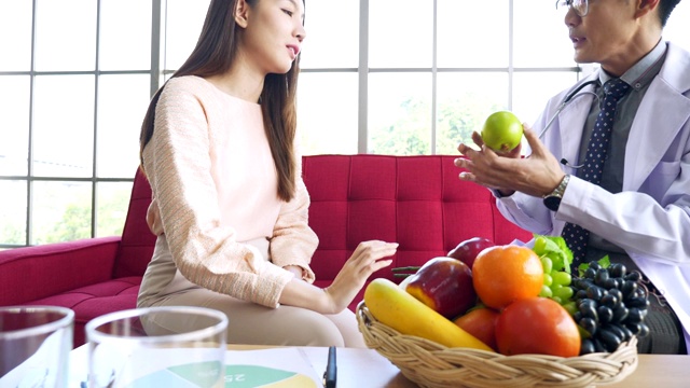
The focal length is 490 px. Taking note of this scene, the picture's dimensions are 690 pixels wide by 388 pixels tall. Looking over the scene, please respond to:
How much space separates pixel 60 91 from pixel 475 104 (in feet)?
10.8

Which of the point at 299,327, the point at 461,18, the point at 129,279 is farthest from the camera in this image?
the point at 461,18

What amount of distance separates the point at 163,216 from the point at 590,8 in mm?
1271

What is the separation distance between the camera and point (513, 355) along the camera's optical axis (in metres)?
0.56

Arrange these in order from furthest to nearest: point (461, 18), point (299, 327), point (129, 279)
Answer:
point (461, 18), point (129, 279), point (299, 327)

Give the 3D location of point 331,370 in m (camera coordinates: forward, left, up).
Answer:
(0.67, 0.02, -0.24)

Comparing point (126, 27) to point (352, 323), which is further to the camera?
point (126, 27)

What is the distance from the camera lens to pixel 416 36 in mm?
3596

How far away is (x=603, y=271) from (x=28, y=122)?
449cm

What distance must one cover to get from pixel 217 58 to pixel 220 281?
66 cm

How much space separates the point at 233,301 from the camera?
1150 millimetres

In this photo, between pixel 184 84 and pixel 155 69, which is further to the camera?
pixel 155 69

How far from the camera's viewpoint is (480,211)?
2.17 m

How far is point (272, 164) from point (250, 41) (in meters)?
0.36

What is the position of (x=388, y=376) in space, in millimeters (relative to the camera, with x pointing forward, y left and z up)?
(722, -64, -267)

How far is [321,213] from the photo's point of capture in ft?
7.20

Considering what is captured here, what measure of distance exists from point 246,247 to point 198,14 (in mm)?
3266

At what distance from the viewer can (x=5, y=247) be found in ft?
13.1

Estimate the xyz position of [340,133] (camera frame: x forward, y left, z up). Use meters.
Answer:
(3.62, 0.04, 0.45)

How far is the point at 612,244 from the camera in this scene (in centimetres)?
136

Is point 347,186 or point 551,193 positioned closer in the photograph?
point 551,193

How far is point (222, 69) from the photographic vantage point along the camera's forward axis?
142 centimetres

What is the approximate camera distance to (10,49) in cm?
406
